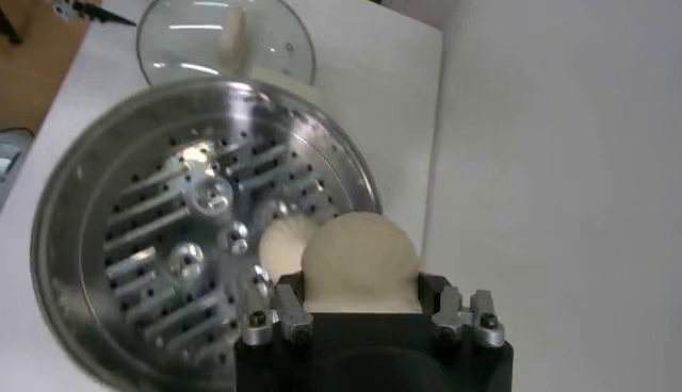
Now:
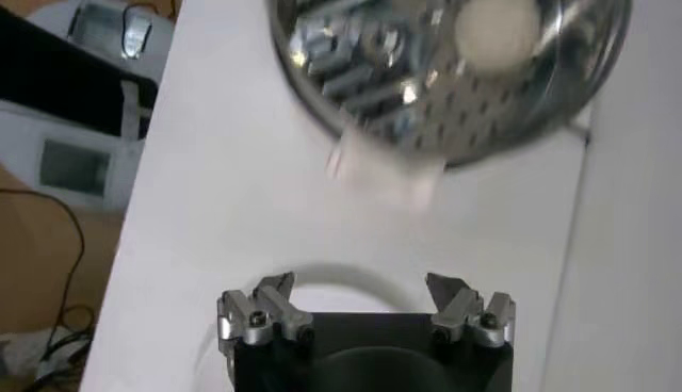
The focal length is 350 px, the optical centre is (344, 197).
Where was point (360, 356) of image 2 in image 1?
on the gripper
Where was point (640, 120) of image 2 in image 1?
hidden
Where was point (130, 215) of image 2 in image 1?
out of view
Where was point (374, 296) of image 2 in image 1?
out of view
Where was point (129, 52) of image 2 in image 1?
out of view
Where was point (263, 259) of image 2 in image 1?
out of view
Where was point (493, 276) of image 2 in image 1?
out of view
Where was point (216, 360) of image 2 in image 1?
out of view
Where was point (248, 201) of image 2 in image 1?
out of view
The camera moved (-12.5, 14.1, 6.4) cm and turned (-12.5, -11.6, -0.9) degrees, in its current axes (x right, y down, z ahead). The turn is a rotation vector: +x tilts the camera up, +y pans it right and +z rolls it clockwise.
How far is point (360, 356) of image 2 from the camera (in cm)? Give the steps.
In image 1: it moves with the camera, so can't triangulate
Depth ≈ 13.3 cm
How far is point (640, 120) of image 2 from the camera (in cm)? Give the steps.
In image 1: hidden, so can't triangulate
Depth ≈ 43.0 cm
